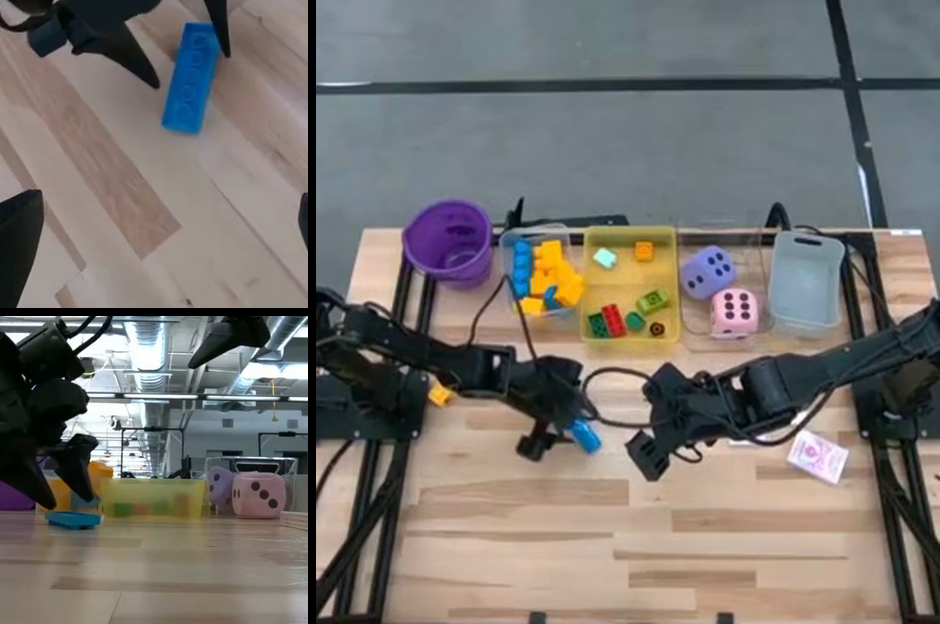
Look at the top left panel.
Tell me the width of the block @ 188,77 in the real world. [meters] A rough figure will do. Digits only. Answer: 0.03
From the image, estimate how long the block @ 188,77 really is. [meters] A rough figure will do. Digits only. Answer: 0.10
